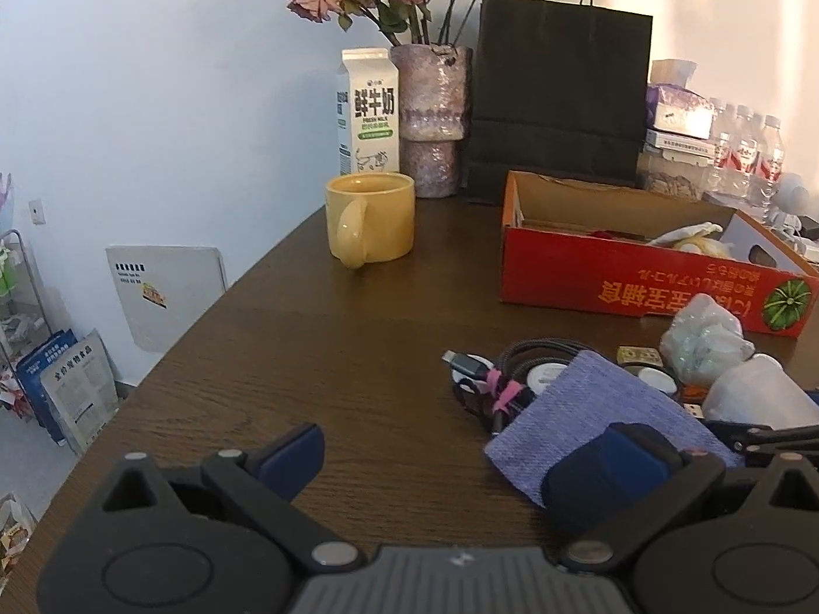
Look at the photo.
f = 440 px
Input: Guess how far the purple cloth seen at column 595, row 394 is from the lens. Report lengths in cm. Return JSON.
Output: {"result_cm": 24.2}
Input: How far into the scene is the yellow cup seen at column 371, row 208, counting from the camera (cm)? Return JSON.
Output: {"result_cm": 41.3}
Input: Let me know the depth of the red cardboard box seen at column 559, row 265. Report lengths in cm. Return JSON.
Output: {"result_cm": 35.6}
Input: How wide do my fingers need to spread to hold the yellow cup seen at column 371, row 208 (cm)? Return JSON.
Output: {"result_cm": 9.3}
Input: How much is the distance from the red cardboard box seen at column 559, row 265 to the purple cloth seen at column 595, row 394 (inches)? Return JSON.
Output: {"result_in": 5.7}
